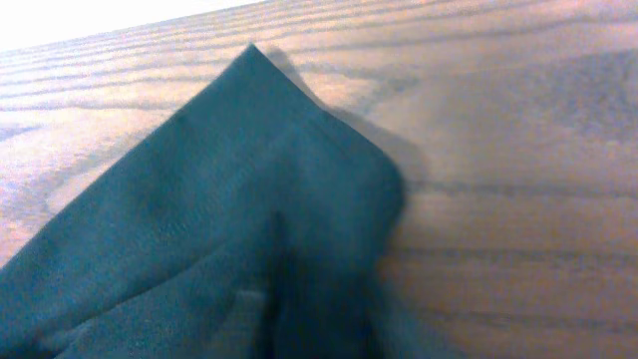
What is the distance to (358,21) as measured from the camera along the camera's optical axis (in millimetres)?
144

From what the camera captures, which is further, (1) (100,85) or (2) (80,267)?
(1) (100,85)

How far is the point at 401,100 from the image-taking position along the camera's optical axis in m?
0.12

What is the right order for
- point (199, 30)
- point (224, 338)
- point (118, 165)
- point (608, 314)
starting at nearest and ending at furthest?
1. point (224, 338)
2. point (608, 314)
3. point (118, 165)
4. point (199, 30)

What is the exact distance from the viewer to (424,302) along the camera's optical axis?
3.73 inches

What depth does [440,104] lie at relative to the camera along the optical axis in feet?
0.39

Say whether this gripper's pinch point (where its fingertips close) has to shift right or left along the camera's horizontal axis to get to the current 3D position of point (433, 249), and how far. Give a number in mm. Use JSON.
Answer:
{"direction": "right", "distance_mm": 36}

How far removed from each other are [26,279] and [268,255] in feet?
0.32

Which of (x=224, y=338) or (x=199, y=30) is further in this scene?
(x=199, y=30)

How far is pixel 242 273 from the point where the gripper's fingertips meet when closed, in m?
0.03

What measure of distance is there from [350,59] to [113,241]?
120 millimetres

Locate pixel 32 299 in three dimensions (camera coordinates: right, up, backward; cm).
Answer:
(-10.6, -4.5, -12.0)

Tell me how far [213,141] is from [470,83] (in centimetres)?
10.3

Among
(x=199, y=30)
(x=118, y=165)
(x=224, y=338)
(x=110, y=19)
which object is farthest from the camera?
(x=110, y=19)

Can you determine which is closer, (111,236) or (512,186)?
(512,186)

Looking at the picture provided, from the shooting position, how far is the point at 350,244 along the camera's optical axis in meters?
0.10

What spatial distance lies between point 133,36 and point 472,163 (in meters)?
0.18

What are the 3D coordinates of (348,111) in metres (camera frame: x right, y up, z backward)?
(0.013, 0.026, -0.127)

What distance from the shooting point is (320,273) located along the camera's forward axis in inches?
4.06

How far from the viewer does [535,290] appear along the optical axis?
0.294 ft

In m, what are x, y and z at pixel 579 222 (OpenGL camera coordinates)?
(0.077, -0.013, -0.094)

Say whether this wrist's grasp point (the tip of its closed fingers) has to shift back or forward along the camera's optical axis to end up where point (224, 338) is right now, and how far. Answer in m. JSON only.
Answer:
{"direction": "back", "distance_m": 0.035}

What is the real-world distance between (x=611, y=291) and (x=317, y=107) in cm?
10.8

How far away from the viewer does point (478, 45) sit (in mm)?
125

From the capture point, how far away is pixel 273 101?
136 millimetres

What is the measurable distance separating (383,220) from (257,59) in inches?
3.70

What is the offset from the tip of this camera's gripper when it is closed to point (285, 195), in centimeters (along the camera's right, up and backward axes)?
(-1.1, 2.8, -2.2)
